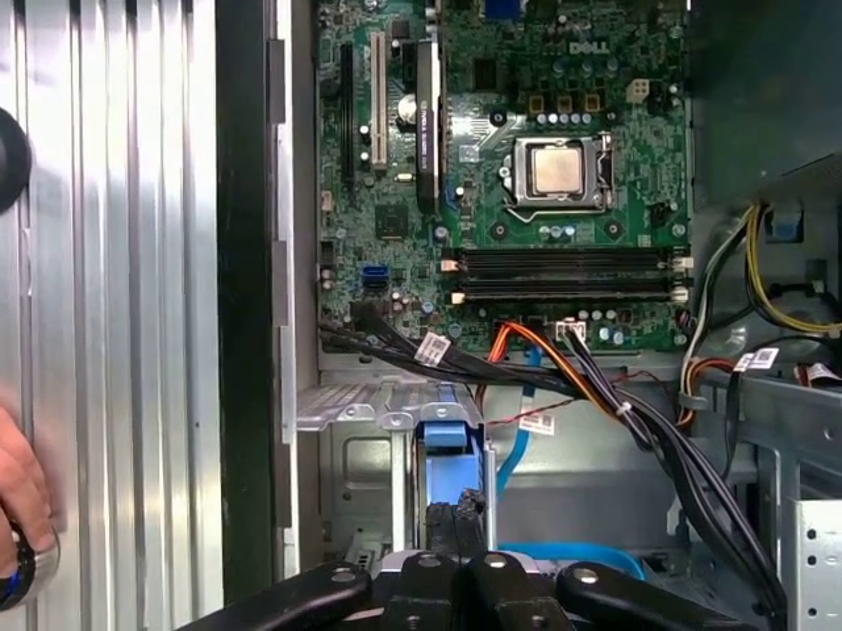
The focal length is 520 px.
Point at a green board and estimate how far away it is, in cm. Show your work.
Location: (571, 59)
Edges: (321, 176), (687, 176)
Size in pixels = 687 - 321 = 366 px
Real size ≈ 24.1 cm
Depth = focal length · real size / size in pixels = 520 · 24.1 / 366 = 34.2 cm
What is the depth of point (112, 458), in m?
0.37
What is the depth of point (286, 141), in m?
0.20
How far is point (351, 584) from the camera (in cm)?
10.5
